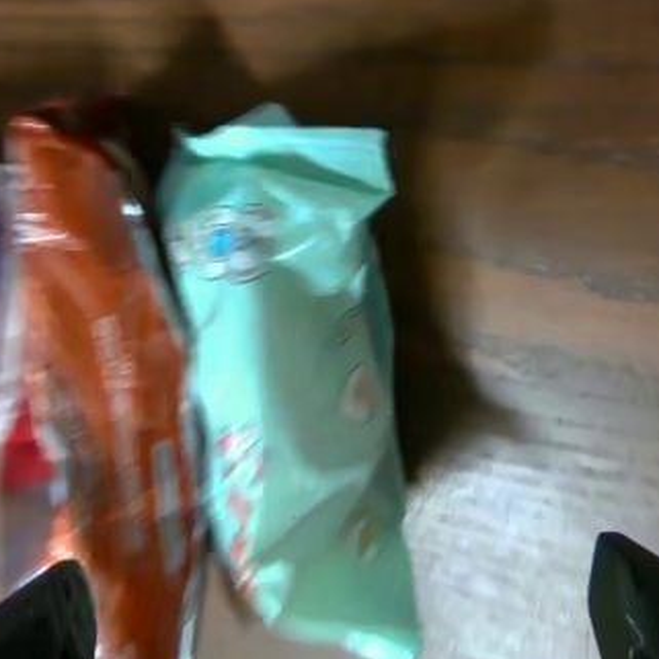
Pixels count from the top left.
Query: which direction does the green packet located at x=276, y=187 need to be dragged to reach the large packet located at x=107, y=352, right or left?
Result: left
Query: Regarding the picture, is the large packet located at x=107, y=352 down or up from the green packet located at x=276, y=187?
Result: down
Query: Would the fingertips stop short of the green packet located at x=276, y=187 with the gripper advancing 90 millimetres?
Result: no
